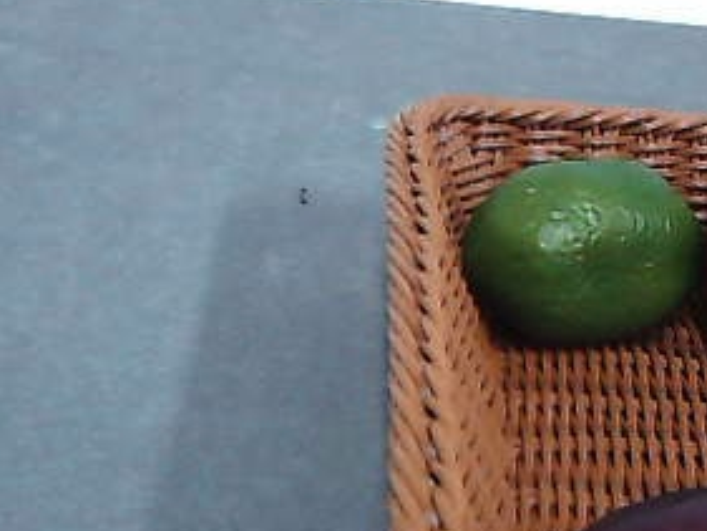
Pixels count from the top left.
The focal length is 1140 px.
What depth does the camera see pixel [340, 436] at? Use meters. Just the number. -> 0.338
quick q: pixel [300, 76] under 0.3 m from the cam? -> No.
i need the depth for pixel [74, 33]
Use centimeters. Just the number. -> 62.6
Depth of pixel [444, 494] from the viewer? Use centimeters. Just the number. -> 21.8
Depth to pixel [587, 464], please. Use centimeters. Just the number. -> 31.1
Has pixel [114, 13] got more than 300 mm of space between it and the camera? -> Yes.
